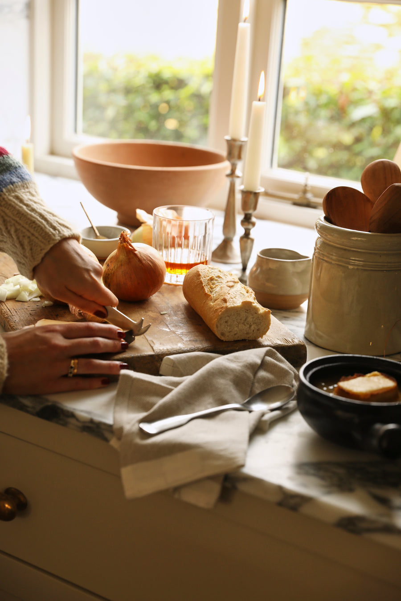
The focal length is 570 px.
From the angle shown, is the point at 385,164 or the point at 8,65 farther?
the point at 8,65

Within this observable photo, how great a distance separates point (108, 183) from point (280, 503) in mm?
924

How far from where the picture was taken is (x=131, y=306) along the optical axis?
0.97 m

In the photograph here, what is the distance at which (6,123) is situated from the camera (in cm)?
191

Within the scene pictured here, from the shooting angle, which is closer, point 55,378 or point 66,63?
point 55,378

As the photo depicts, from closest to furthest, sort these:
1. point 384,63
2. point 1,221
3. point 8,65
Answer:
point 1,221 → point 384,63 → point 8,65

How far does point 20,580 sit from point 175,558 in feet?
1.08

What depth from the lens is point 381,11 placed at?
4.77ft

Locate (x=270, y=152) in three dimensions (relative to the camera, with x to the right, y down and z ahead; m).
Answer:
(0.21, -0.45, 1.75)

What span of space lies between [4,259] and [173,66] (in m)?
1.04

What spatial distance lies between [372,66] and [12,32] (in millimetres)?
1131

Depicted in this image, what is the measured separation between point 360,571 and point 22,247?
2.12 ft

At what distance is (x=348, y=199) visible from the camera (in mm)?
869

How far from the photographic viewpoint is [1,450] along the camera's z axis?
32.8 inches

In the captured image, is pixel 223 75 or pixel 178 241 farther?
pixel 223 75

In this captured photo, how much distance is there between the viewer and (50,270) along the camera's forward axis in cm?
87

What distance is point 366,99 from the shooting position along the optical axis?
5.08 feet

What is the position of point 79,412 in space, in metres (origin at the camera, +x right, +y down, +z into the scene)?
(-0.15, 0.14, 0.71)

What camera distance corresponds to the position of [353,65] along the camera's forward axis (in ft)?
5.08

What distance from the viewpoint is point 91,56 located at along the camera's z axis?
2.01 metres

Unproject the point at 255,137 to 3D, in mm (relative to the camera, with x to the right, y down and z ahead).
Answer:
(110, -323, 1132)

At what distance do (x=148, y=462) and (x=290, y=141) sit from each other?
1311 mm

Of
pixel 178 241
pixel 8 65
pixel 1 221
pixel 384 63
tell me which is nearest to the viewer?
pixel 1 221
